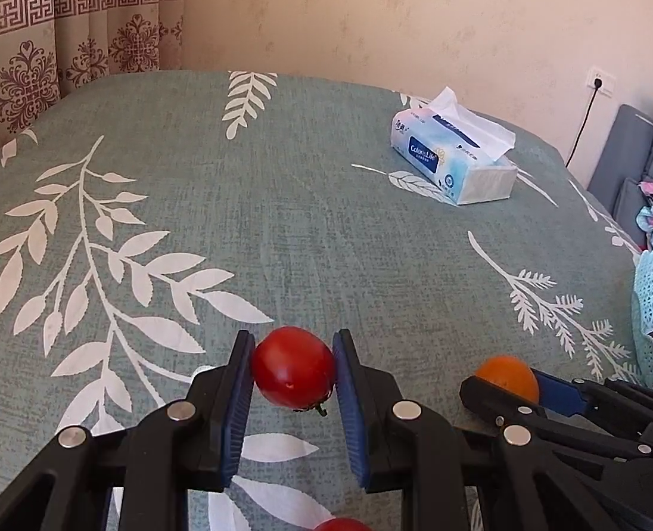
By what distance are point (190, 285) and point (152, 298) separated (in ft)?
0.084

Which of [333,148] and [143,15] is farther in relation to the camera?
[143,15]

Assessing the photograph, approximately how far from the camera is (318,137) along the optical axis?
38.9cm

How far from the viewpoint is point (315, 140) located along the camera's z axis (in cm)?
38.4

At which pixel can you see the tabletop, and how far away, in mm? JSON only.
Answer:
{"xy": [309, 235], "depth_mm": 269}

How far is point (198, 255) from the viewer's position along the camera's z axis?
0.767 feet

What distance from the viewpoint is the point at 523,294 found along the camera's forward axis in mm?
267

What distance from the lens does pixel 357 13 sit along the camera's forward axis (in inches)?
35.27

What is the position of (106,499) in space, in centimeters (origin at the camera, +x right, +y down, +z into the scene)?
(-4.8, 5.4, 6.0)

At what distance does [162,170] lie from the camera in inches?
11.59

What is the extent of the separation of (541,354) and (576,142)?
1.449m

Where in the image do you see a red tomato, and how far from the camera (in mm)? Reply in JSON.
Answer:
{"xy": [292, 366], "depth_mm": 110}

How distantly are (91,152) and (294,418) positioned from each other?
308 mm

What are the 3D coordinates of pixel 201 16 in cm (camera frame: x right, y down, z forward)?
(-35.3, -72.7, 84.8)

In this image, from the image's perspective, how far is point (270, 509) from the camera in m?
0.134

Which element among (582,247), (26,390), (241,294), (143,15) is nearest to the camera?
(26,390)

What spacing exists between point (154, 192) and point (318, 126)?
0.704 feet

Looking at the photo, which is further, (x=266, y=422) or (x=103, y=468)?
(x=266, y=422)

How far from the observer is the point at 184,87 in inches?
16.16
